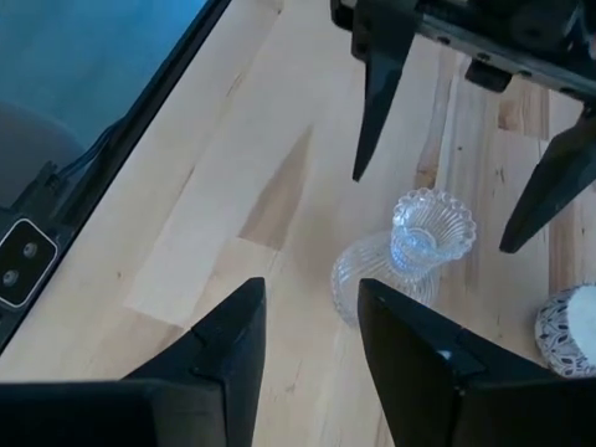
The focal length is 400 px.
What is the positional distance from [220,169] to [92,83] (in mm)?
1393

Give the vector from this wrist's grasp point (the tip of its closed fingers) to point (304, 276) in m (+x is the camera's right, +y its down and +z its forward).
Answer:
(-0.002, 0.016, 0.159)

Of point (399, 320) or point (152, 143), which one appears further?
point (152, 143)

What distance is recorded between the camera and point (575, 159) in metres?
0.178

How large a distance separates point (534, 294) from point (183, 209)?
249mm

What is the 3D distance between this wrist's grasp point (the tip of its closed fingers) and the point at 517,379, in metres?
0.058

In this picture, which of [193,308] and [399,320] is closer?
[399,320]

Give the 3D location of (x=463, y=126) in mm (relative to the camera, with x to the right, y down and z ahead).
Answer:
(140, -83, 347)

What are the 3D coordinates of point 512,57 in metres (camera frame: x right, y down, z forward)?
(0.097, -0.076, 0.187)

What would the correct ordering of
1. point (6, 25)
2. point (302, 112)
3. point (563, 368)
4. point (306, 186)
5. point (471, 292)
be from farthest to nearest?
point (6, 25), point (302, 112), point (306, 186), point (471, 292), point (563, 368)

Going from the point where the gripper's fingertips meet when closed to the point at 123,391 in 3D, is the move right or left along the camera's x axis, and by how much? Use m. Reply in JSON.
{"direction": "left", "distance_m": 0.021}

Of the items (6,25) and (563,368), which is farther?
(6,25)

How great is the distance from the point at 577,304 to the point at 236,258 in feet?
0.689

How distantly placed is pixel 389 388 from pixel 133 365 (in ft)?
0.634

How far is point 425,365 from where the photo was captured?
6.9cm

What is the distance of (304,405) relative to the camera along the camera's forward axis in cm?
23.1

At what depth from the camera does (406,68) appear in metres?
0.376

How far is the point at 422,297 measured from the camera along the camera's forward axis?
0.883 ft

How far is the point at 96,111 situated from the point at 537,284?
145.1 centimetres

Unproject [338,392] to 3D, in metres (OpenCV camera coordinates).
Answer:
(0.023, 0.099, 0.236)

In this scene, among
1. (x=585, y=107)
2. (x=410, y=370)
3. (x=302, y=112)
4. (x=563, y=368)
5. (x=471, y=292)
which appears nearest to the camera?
(x=410, y=370)

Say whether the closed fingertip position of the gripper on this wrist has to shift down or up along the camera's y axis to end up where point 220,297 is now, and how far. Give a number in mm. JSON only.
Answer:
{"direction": "down", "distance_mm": 29}

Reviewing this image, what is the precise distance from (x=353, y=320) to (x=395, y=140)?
156 millimetres

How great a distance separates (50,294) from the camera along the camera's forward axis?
0.246 meters

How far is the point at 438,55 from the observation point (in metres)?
0.390

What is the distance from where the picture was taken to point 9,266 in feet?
0.698

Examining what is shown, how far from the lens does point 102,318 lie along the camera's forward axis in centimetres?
24.2
